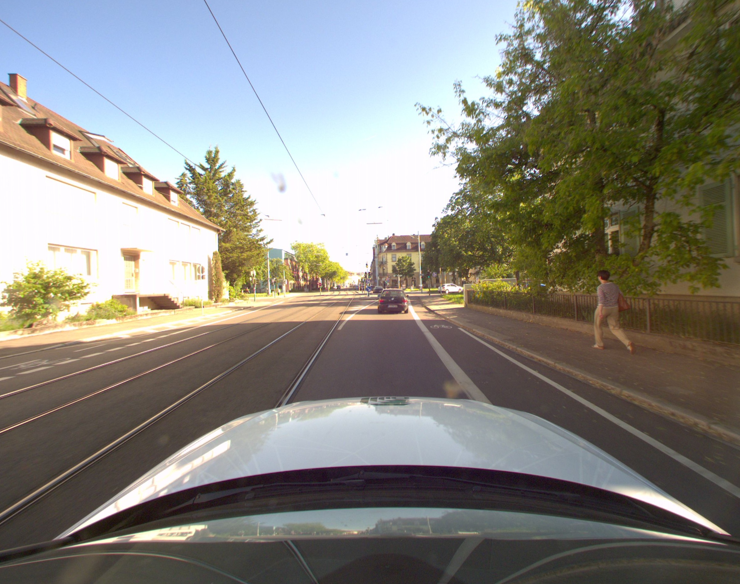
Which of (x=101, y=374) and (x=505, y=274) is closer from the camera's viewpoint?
(x=101, y=374)

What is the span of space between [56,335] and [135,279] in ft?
28.2

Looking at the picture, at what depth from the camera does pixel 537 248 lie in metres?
8.38

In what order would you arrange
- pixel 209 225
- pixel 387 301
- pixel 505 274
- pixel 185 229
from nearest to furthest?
pixel 387 301 < pixel 505 274 < pixel 185 229 < pixel 209 225

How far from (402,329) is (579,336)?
5.17 metres

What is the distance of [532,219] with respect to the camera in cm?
756

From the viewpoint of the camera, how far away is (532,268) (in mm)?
10262

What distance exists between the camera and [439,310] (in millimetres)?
16985

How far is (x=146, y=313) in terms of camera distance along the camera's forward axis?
63.0 feet

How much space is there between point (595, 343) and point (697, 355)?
1.55 metres

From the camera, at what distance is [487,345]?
754 cm

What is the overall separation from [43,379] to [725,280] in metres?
14.3

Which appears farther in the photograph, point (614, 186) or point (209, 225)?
point (209, 225)

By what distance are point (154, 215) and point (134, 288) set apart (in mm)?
5282

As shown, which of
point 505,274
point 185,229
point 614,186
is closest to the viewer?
point 614,186

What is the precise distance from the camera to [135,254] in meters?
19.6

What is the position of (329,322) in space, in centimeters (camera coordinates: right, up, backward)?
(-163, -125, -1262)

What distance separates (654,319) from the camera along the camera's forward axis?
247 inches

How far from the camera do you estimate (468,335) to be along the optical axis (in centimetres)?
910

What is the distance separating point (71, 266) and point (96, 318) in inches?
145

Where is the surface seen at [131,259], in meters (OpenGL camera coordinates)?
(-15.20, 2.07, -19.76)

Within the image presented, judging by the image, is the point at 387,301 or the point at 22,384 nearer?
the point at 22,384

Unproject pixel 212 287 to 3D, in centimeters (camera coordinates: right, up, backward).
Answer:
(-1463, 47, -2854)
